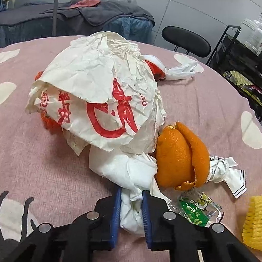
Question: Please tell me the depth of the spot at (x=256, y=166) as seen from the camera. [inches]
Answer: 6.7 in

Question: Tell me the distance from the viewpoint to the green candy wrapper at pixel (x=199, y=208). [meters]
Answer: 0.144 m

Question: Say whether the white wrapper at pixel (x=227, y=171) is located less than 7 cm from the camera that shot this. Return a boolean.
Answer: false

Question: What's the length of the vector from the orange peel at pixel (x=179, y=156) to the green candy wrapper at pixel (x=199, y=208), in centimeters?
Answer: 6.7 cm

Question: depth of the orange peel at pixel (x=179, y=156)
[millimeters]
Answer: 136 mm

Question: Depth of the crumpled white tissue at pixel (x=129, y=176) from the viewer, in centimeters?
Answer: 10.8 cm

